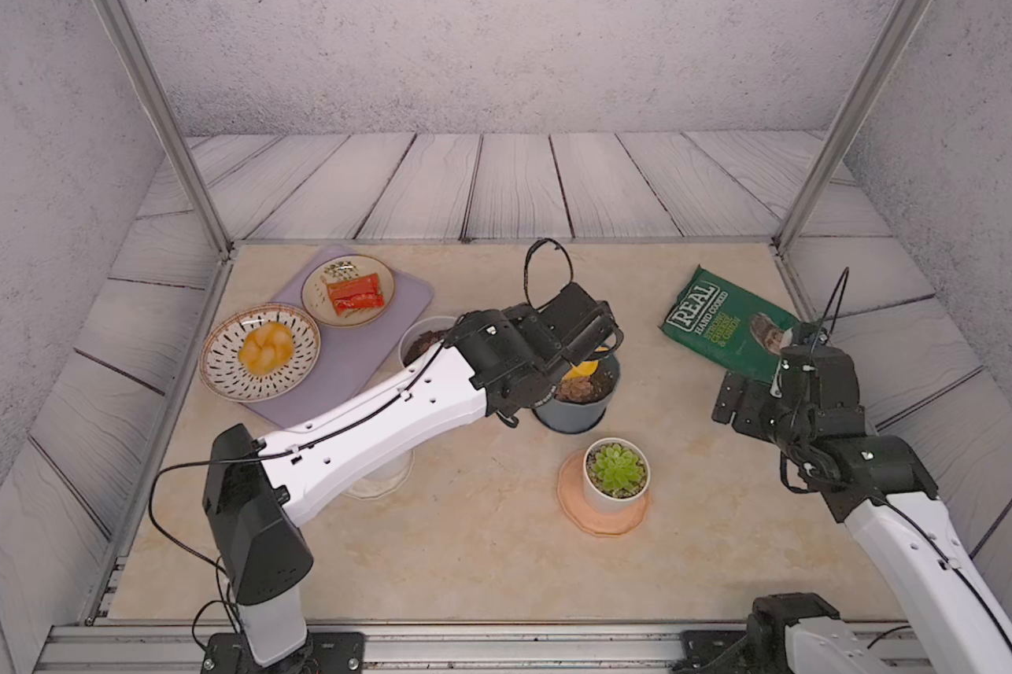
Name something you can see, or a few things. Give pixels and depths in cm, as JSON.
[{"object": "green chips bag", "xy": [733, 327], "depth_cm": 105.1}, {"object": "white black striped plate", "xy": [224, 372], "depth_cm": 102.0}, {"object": "left frame post", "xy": [204, 201], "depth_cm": 116.4}, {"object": "small white pot green succulent", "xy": [616, 469], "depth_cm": 79.9}, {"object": "yellow dumplings", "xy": [265, 348], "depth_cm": 102.1}, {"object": "beige plate with leaf pattern", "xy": [319, 307], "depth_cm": 111.7}]
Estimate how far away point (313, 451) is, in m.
0.451
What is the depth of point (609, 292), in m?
1.151
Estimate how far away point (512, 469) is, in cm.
91.8
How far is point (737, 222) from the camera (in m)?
1.241
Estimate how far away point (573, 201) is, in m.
1.195
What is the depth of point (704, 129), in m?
1.071
